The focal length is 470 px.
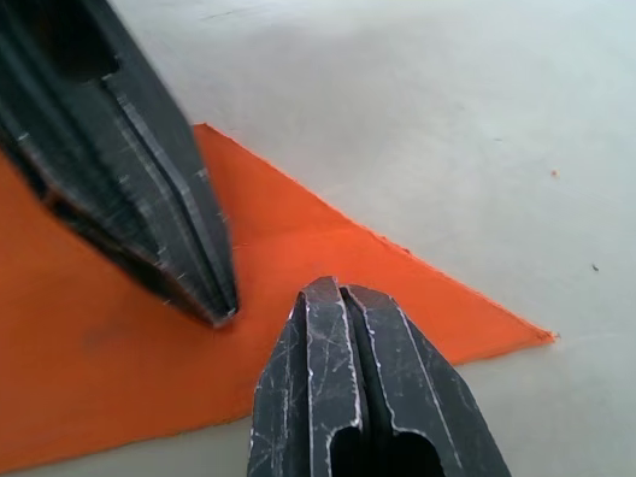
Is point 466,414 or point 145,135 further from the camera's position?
point 145,135

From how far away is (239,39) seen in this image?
0.16 meters

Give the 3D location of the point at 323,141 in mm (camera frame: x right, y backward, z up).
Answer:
(2, -137, 28)

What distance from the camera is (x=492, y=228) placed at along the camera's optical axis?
127 millimetres

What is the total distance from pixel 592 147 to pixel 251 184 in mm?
109

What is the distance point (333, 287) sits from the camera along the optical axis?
0.299 ft

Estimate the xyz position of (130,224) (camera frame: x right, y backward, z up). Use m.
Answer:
(-0.035, -0.087, 0.003)

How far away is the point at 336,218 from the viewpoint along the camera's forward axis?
121mm

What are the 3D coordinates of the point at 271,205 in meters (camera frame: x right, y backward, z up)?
(-0.012, -0.120, 0.008)

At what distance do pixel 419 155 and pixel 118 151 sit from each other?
8.5cm

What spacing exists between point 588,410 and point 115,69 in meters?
0.12

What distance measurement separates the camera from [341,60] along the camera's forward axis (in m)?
0.16

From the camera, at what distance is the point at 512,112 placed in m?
0.15

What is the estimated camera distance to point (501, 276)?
0.12 meters

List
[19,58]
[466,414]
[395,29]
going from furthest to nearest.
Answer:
1. [395,29]
2. [19,58]
3. [466,414]

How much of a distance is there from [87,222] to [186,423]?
0.140ft

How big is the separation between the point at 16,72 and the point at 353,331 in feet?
0.25

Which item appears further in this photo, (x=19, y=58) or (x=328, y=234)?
(x=328, y=234)

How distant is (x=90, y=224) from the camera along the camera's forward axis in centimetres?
8.8

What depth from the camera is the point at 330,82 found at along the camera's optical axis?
0.500 feet

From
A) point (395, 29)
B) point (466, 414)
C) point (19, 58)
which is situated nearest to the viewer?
point (466, 414)

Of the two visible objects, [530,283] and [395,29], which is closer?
[530,283]
